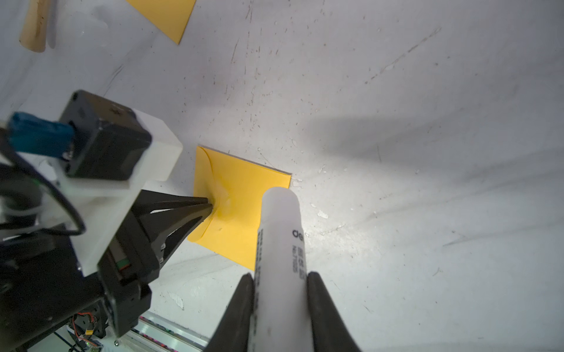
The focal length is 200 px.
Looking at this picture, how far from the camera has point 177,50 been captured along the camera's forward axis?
0.209 meters

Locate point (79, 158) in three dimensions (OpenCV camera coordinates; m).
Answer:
(-0.089, -0.005, 0.088)

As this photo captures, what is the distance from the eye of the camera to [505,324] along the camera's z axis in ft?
0.487

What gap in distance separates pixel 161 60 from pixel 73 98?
0.499 feet

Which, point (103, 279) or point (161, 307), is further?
point (161, 307)

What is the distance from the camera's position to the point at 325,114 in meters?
0.169

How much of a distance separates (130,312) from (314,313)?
0.130 m

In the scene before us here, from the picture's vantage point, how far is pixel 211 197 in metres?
0.223

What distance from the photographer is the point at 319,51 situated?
163 mm

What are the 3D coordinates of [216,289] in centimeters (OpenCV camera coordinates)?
(-7.6, 13.4, 24.2)

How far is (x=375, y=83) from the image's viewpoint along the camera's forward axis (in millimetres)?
153

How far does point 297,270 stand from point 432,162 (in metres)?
0.133

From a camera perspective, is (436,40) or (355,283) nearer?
(436,40)

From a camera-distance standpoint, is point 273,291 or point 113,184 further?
point 113,184

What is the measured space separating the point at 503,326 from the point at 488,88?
0.164m

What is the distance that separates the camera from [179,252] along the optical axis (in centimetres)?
25.4

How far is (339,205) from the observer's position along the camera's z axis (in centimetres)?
17.6
